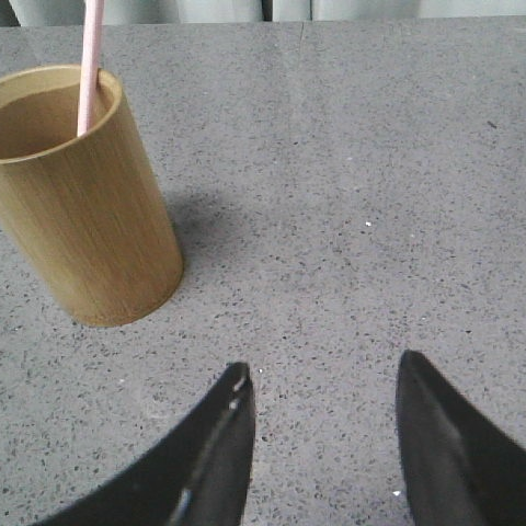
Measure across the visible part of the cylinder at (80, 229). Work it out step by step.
Physical size ≈ 14.5 cm
Endpoints: (24, 72), (115, 324)
Apparent size = √((115 - 24)² + (324 - 72)²) = 268 px
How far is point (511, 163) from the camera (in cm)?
41.3
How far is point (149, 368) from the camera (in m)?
0.307
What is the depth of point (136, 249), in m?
0.293
